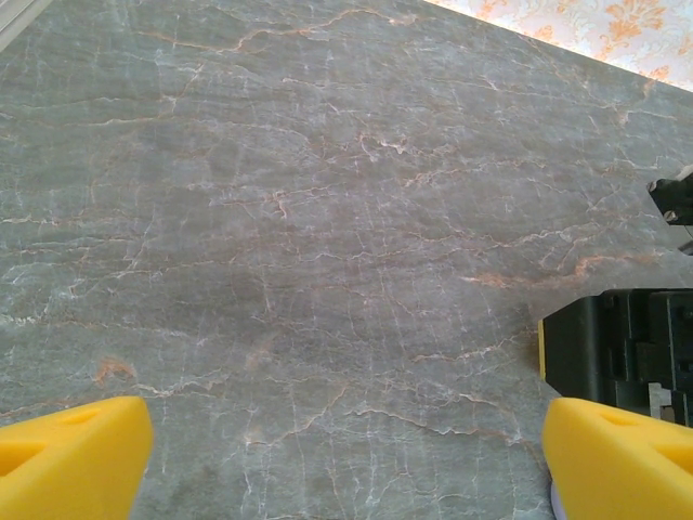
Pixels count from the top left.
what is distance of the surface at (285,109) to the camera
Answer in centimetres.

33.2cm

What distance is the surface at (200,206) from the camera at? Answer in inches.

10.9in

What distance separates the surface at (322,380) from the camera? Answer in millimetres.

240mm

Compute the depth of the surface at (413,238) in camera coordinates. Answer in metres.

0.298m

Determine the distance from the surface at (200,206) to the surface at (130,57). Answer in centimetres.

14.9cm

